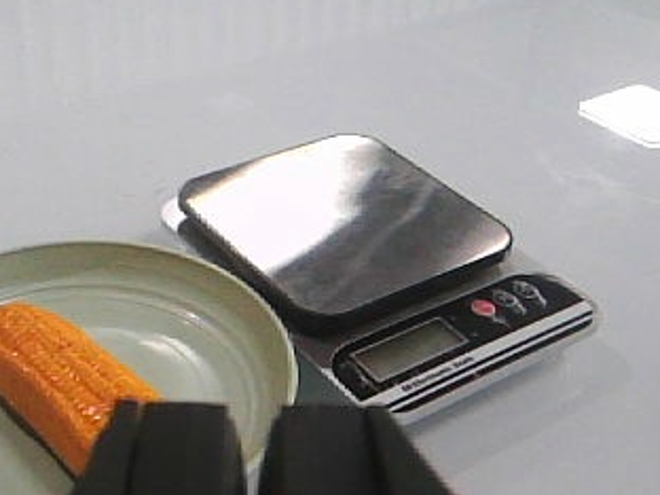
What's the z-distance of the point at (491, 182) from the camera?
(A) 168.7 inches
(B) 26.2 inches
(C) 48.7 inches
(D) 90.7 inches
B
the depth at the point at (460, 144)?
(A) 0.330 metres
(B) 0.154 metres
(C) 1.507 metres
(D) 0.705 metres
D
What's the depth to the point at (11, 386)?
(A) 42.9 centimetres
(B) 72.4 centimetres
A
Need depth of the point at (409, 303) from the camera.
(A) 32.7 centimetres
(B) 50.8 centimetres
B
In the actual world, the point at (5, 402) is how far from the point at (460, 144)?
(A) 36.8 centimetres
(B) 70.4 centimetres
A
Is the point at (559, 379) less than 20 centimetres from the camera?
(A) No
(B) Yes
A
